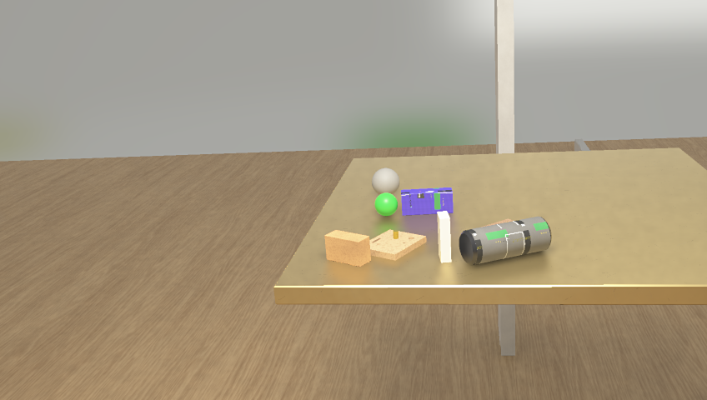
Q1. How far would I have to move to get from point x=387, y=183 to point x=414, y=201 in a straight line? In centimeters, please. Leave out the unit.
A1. 12

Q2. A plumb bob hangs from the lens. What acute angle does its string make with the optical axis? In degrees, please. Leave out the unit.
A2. 73

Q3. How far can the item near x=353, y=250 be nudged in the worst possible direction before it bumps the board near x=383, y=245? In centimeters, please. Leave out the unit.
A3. 2

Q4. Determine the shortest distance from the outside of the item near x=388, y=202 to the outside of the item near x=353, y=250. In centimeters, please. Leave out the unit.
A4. 18

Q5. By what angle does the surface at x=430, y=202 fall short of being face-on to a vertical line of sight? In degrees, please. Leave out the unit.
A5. 90

